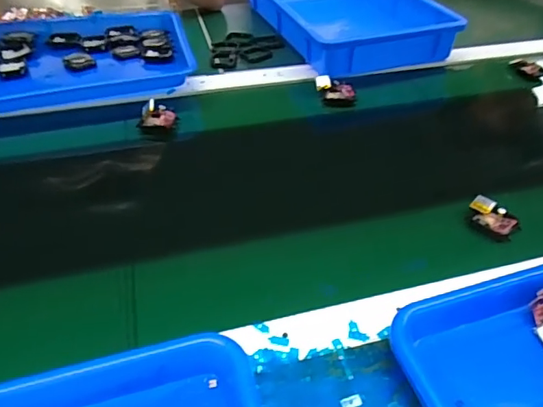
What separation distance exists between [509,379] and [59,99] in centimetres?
61.7

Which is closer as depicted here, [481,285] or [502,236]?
[481,285]

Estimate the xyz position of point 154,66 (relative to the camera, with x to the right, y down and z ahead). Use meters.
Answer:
(-0.164, -0.194, 0.718)

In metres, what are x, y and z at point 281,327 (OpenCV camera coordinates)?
(0.008, 0.100, 0.401)

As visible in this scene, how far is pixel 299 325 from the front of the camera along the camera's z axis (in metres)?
0.402

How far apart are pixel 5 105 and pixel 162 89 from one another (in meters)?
0.193

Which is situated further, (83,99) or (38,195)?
(38,195)

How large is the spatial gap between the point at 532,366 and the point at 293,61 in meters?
0.542

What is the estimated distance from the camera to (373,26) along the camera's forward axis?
93.8cm

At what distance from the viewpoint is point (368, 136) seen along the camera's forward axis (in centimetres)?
105.1

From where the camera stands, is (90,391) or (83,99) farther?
(83,99)

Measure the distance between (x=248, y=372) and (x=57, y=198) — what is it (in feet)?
2.377

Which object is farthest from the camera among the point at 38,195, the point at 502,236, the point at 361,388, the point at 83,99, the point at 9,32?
the point at 38,195

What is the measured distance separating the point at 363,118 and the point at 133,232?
0.538 meters

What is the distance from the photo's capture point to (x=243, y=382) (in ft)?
1.112

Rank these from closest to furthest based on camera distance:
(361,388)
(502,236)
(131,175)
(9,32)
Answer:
1. (361,388)
2. (502,236)
3. (9,32)
4. (131,175)

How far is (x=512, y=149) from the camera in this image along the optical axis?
1232 mm

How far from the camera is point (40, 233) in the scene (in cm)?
94.4

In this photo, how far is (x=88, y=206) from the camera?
998 mm

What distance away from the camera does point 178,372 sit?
36.4 centimetres

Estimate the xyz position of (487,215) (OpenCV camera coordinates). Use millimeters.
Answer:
(219, 12, 489)

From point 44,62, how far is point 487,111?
993mm

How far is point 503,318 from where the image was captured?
0.380m
